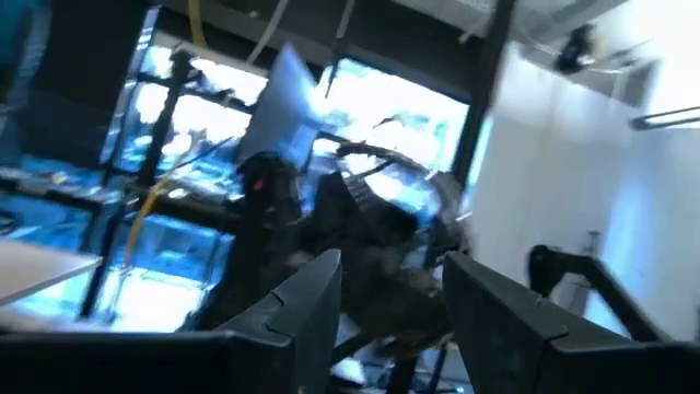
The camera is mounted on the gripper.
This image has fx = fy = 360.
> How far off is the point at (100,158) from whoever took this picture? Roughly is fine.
293cm
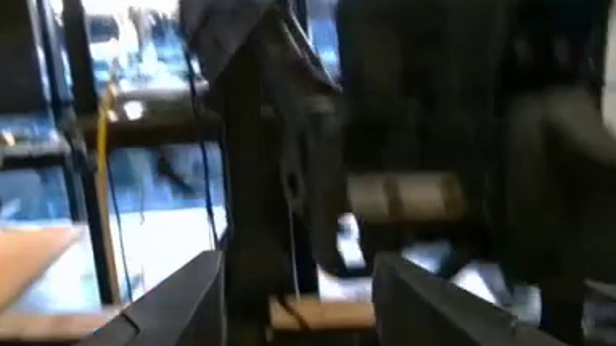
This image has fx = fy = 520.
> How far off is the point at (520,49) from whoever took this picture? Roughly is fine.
20cm
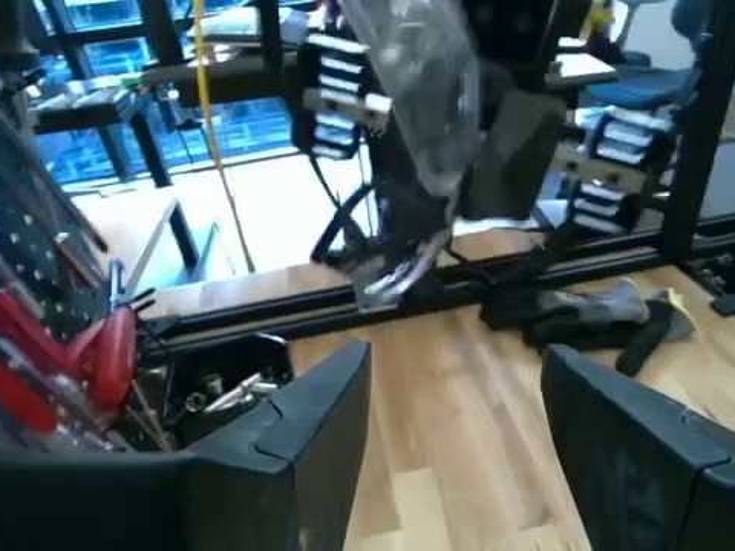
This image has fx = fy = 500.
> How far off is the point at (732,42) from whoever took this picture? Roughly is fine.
51cm
